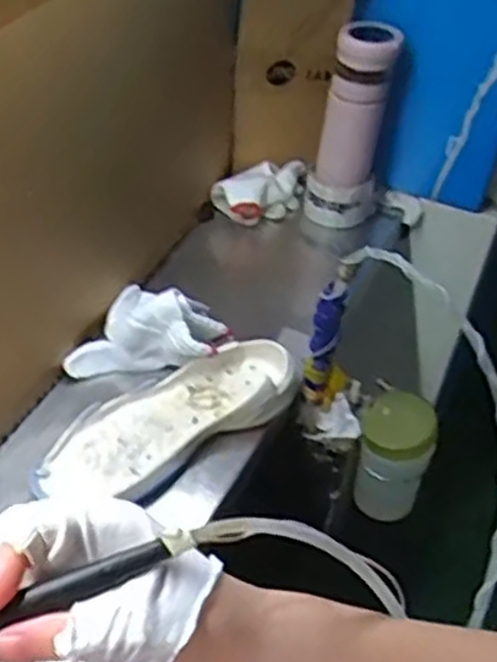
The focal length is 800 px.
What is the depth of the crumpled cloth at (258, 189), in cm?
102.6
